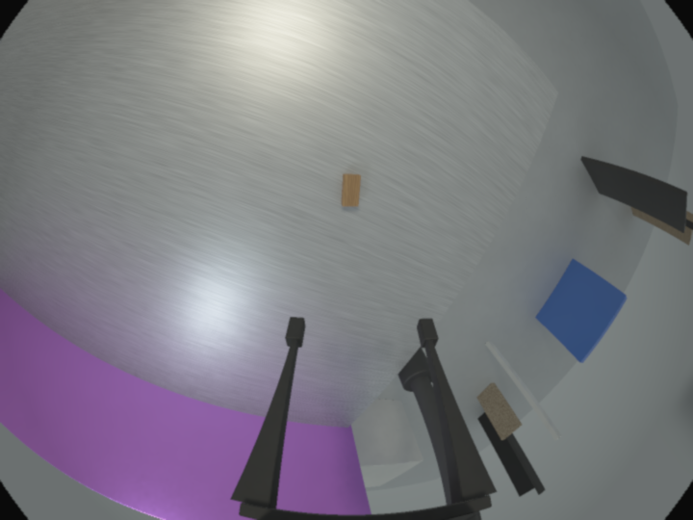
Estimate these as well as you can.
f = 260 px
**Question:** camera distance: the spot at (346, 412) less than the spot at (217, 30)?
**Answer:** no

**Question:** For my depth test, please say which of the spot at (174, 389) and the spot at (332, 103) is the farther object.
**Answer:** the spot at (174, 389)

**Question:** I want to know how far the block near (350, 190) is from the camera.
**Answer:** 35.0 cm

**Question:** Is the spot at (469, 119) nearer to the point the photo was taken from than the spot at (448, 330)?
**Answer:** yes

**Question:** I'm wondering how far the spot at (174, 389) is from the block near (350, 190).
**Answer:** 64.2 cm

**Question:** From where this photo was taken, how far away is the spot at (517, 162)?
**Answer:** 38.2 cm

